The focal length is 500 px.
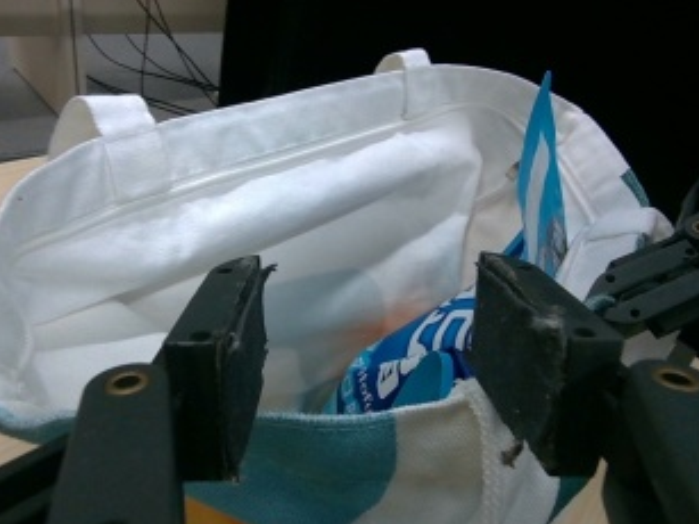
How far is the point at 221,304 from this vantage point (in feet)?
0.271

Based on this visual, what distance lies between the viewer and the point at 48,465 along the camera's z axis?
0.204 feet

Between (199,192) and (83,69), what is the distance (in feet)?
5.631

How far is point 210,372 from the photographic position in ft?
0.230

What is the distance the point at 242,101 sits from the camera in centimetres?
162.6

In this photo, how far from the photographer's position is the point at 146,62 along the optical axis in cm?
220.4

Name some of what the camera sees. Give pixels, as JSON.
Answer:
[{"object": "teal-and-white hem", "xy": [363, 463]}]

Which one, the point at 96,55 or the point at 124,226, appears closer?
the point at 124,226

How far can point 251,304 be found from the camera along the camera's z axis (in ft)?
0.288

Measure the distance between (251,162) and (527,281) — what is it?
0.603 ft

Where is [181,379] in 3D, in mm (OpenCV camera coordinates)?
(-24, 17, 70)

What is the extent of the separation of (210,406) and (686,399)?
0.063 meters

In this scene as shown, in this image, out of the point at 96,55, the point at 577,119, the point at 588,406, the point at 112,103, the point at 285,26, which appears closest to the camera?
the point at 588,406

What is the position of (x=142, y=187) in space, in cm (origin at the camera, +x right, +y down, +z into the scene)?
(-8.8, -3.1, 20.5)

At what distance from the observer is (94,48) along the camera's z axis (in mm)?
2143

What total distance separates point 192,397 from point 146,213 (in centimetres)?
15.8

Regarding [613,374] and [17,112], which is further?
[17,112]

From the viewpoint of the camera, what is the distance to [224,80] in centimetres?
159.5
